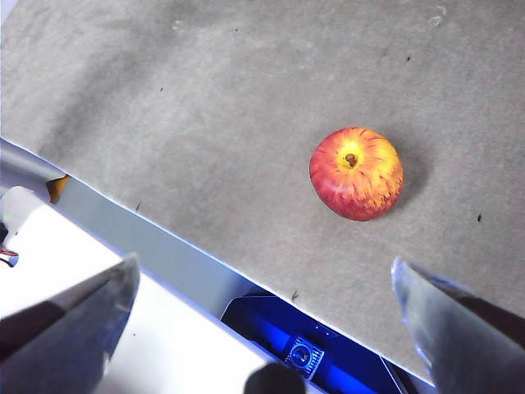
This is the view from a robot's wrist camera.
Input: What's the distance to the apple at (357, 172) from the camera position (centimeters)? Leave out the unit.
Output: 27.3
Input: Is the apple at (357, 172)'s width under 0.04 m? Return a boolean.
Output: False
